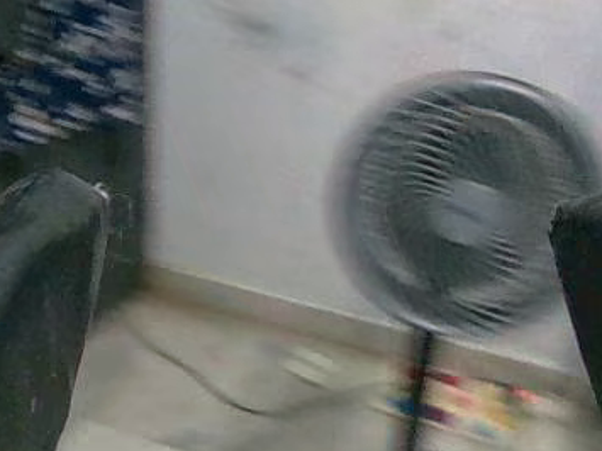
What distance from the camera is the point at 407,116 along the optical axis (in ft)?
2.197

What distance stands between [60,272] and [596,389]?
7.1cm

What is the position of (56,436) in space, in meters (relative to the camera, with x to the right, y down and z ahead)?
(-0.029, 0.025, 0.082)

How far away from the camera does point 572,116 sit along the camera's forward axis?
2.134 ft

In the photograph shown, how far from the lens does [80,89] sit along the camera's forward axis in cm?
126.5

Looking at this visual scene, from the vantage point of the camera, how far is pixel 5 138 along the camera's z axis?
1.137 metres

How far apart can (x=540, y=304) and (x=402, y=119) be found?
0.225 m

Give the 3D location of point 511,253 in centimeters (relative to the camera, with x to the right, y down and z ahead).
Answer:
(20.4, 2.6, 68.1)

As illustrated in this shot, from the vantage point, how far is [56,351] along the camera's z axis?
78 millimetres

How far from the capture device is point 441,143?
67.1 centimetres

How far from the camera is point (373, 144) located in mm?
679

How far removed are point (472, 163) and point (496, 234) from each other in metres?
0.073

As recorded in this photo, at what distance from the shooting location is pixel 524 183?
0.668 m

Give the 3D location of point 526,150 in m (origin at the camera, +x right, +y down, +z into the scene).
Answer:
(0.215, -0.073, 0.661)

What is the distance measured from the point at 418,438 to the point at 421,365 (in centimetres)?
10.4

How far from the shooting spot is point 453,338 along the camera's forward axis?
28.00 inches

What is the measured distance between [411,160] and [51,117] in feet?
2.594
